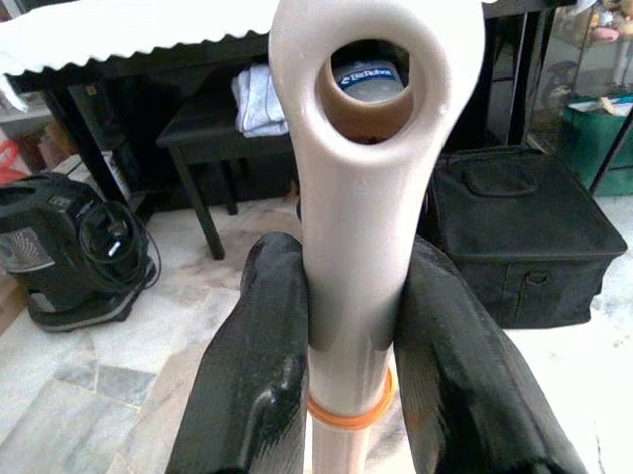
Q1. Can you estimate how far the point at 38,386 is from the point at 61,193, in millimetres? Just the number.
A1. 515

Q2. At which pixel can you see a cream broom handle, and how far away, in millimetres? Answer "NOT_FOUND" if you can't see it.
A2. 361,195, 64 mm

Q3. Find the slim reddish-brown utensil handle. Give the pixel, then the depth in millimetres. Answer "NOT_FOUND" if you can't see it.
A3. NOT_FOUND

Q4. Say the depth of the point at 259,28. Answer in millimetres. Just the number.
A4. 971

